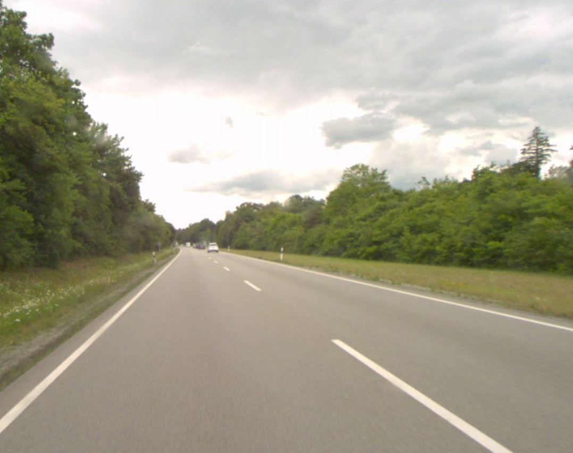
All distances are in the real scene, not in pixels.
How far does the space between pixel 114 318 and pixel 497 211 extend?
88.5 ft

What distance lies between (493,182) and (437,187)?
945cm

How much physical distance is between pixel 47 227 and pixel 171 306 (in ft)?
37.5

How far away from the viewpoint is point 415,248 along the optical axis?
38.5 m

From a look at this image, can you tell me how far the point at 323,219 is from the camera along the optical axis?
74.7m

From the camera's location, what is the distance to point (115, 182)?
38.7m

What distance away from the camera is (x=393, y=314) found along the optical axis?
431 inches

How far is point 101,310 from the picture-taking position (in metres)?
11.9

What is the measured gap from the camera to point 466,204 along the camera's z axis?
131ft

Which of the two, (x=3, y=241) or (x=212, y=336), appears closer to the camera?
(x=212, y=336)

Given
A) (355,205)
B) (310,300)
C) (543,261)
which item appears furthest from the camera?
(355,205)

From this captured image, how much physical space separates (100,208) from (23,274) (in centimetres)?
1441

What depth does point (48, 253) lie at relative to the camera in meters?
21.9

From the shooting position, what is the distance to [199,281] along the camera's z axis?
20631 mm

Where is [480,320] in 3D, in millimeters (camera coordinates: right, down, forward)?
(3597, 1864, 10324)

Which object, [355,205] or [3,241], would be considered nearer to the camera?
[3,241]

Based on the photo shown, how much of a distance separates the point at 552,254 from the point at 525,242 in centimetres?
141

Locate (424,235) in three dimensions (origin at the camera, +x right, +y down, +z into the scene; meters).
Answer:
(9.47, 0.78, 38.25)

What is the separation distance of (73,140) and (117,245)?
15333mm

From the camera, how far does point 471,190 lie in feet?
142

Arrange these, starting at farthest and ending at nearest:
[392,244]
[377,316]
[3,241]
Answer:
[392,244] → [3,241] → [377,316]

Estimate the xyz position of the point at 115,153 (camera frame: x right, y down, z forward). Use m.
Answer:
(-15.83, -6.67, 42.18)

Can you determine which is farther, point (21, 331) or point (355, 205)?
point (355, 205)
